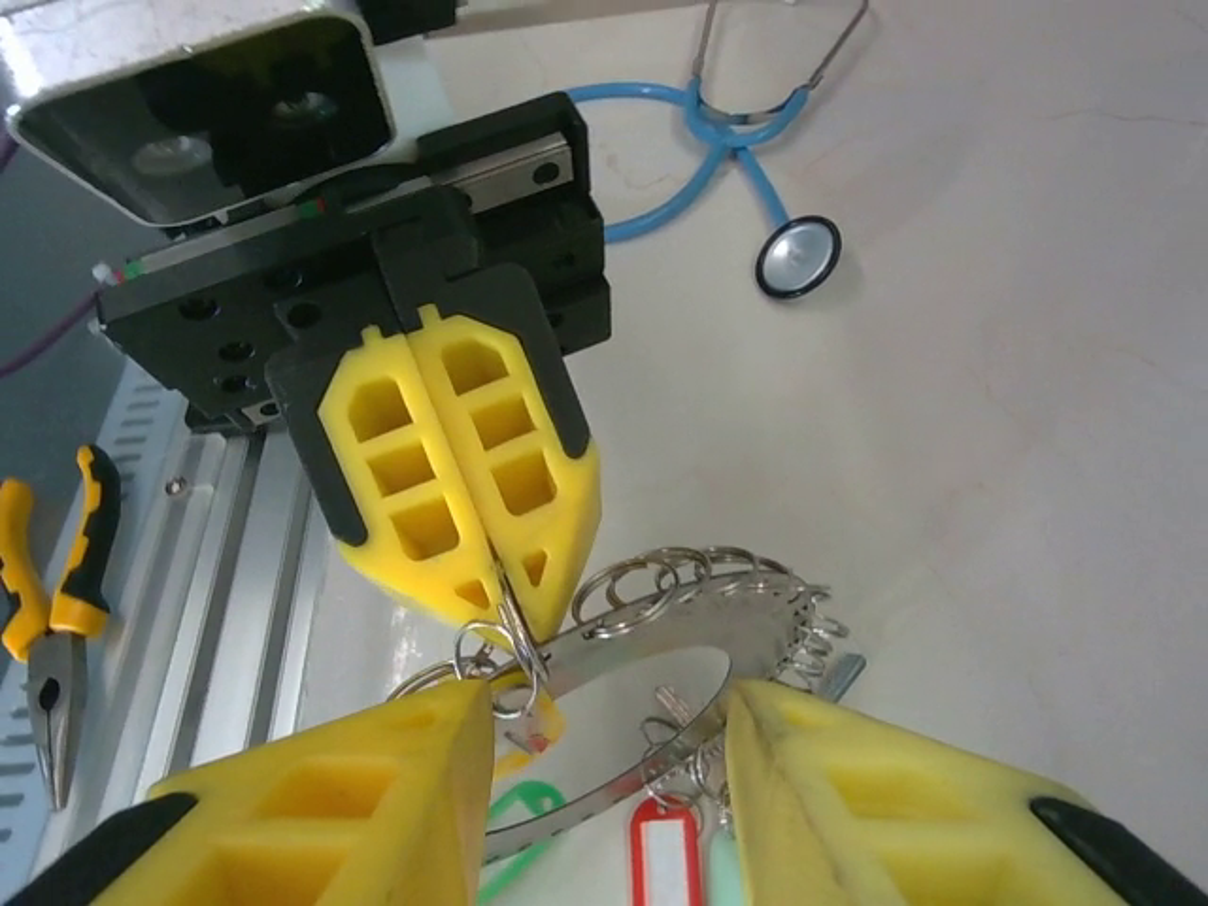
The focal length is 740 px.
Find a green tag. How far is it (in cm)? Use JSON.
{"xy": [521, 805], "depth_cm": 25.2}
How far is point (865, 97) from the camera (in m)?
0.458
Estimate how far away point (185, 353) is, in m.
0.145
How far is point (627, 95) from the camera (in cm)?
48.0
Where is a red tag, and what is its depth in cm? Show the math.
Position in the image: (667, 861)
Endpoints: (631, 851), (699, 851)
Apparent span = 699 - 631 = 68 px
Real span ≈ 2.2 cm
Distance = focal length × real span / apparent span = 740 × 2.2 / 68 = 23.9 cm
